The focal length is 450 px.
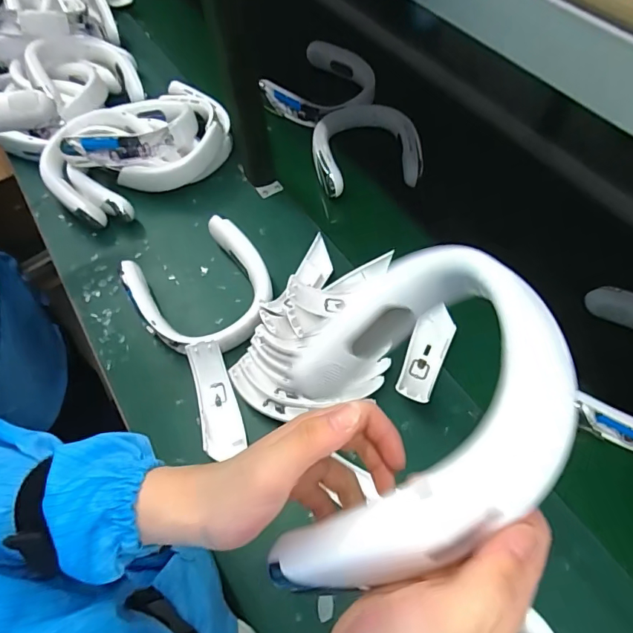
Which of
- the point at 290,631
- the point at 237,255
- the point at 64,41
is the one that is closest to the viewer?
the point at 290,631

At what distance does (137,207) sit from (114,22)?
0.571 m

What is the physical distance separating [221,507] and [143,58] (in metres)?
1.192

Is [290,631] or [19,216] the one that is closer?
[290,631]

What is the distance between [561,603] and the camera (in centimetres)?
46.7

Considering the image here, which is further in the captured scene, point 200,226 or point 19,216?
point 19,216

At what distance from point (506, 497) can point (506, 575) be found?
3.0 centimetres

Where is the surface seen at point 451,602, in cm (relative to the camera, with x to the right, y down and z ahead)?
(5.5, 11.6, 18.3)

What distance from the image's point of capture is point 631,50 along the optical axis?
0.759 feet

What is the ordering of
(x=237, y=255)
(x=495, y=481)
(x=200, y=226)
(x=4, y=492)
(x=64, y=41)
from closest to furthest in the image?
1. (x=495, y=481)
2. (x=4, y=492)
3. (x=237, y=255)
4. (x=200, y=226)
5. (x=64, y=41)

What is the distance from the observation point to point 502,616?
0.185 m

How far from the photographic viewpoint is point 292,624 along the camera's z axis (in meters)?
0.472

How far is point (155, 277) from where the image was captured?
2.350ft

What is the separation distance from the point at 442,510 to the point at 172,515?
13.1 cm

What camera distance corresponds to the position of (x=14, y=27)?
864 millimetres

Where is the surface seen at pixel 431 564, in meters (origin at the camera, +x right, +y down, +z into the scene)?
(0.053, 0.115, 0.211)

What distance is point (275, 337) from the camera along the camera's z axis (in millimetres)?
584

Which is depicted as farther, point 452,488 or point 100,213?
point 100,213

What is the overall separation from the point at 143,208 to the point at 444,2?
62.2cm

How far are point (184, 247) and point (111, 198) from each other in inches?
5.62

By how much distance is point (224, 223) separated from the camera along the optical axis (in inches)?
27.20

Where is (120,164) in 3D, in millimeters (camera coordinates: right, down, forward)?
(-329, -255, 762)

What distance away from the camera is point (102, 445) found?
0.852 feet
